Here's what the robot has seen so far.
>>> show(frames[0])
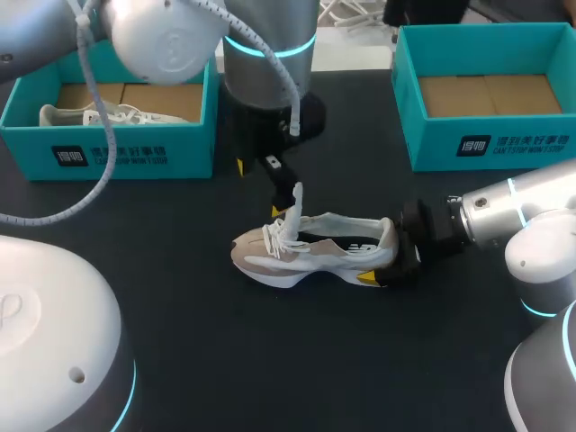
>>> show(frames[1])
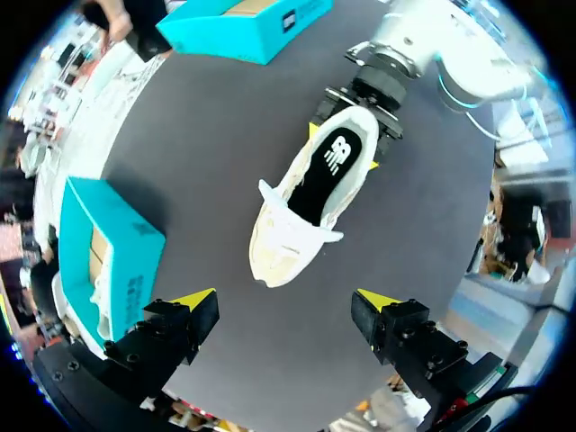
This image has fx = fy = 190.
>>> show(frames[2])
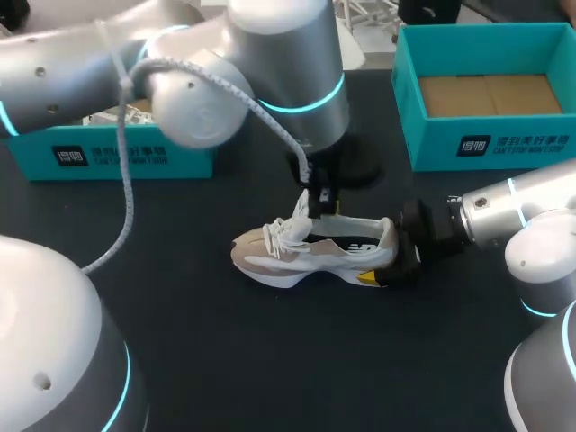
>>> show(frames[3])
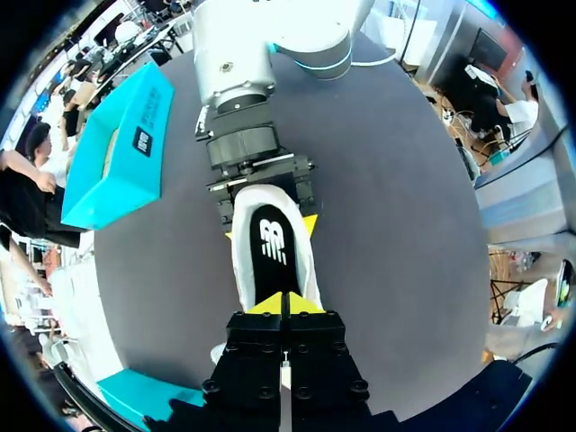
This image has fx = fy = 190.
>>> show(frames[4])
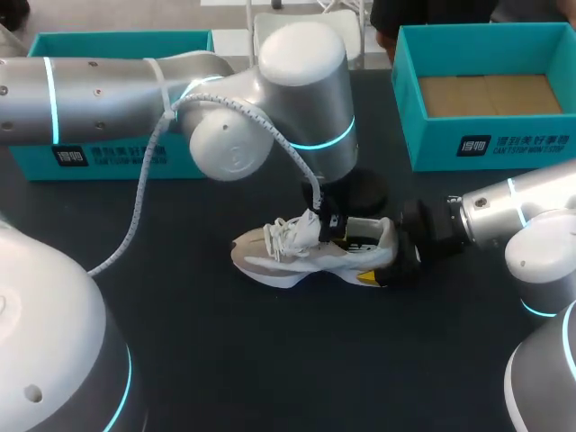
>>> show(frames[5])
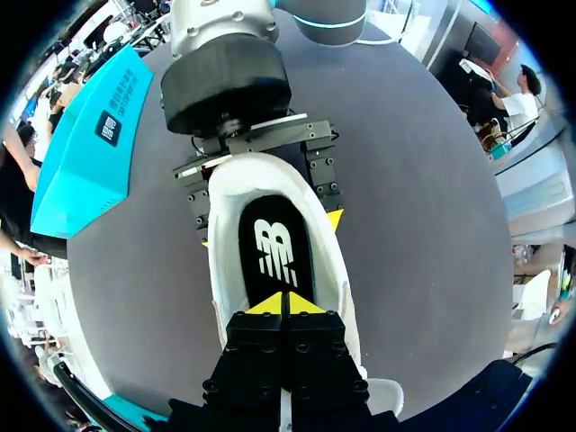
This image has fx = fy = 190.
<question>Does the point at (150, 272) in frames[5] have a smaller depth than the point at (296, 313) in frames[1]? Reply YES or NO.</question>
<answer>YES.</answer>
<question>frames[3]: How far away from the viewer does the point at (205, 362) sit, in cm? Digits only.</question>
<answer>25.5</answer>
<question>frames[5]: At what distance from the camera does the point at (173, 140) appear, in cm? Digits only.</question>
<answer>23.4</answer>
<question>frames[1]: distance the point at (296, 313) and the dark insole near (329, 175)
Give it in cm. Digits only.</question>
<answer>24.8</answer>
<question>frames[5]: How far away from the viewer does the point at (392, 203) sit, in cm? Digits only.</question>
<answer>19.5</answer>
